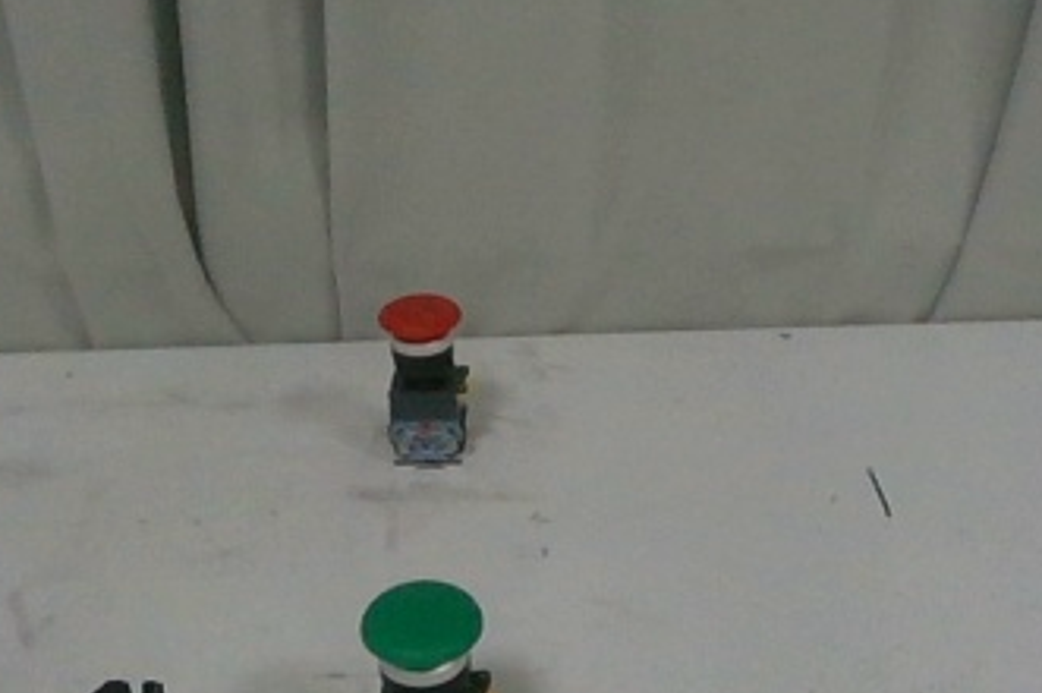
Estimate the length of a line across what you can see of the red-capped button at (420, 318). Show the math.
Actual span: about 3.7 cm
Edge pixels: (379, 318), (461, 318)
Apparent span = 461 - 379 = 82 px
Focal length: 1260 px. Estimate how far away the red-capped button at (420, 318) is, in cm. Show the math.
Depth = focal length * actual span / apparent span = 1260 * 3.7 / 82 = 56.9 cm
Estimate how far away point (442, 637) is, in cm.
38.6
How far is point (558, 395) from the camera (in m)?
0.657
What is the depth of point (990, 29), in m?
0.603
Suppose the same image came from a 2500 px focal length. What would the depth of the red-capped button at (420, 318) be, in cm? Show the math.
Depth = focal length * actual span / apparent span = 2500 * 3.7 / 82 = 112.8 cm
